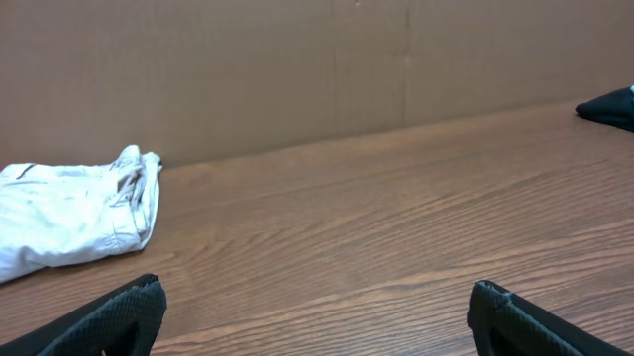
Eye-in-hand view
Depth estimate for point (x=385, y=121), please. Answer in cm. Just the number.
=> 65.4
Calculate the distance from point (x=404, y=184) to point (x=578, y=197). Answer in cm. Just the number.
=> 21.8
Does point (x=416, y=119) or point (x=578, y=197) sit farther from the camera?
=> point (x=416, y=119)
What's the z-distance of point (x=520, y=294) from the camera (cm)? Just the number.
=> 29.1
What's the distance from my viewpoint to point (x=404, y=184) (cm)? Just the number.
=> 47.1
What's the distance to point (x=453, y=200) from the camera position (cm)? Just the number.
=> 42.8
